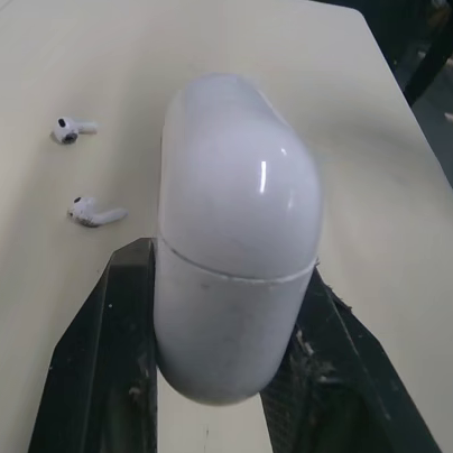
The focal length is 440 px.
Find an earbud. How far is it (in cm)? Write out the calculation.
Location: (81, 210)
Edge pixels: (71, 206), (115, 221)
Span in pixels = sqrt((115 - 71)^2 + (221 - 206)^2) = 46 px
Real span ≈ 2.4 cm
Distance = focal length * real span / span in pixels = 440 * 2.4 / 46 = 23.0 cm
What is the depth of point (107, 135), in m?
0.294
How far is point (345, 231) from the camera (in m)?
0.270
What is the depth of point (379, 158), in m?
0.340
